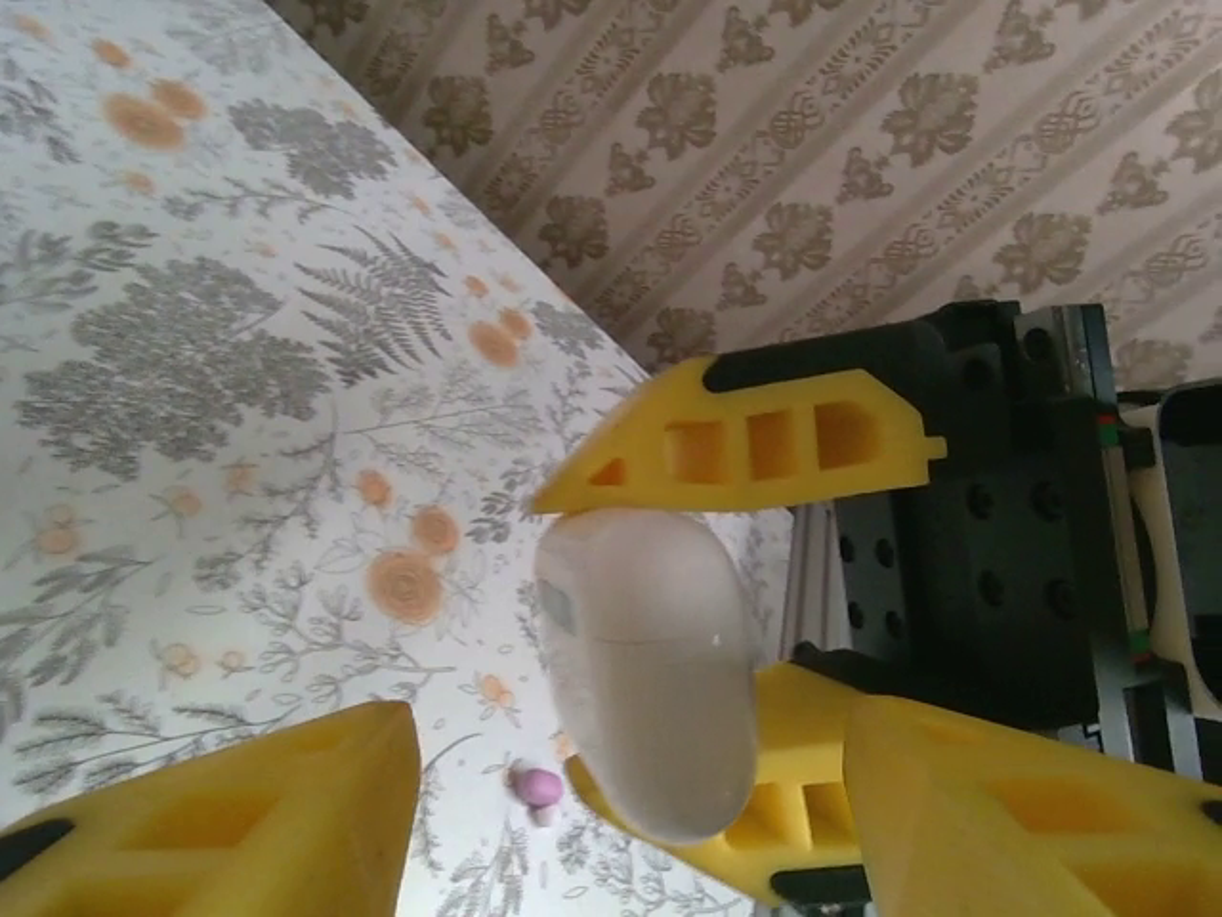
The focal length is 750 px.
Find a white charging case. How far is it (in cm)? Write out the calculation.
Position in the image: (644, 671)
Opposite edges: (629, 511), (676, 842)
Size in pixels = sqrt((676 - 629)^2 + (842 - 511)^2) = 334 px
Actual size ≈ 4.2 cm
Distance = focal length * actual size / size in pixels = 750 * 4.2 / 334 = 9.4 cm
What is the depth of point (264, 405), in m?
0.368
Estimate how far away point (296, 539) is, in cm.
33.9
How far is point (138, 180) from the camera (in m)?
0.392
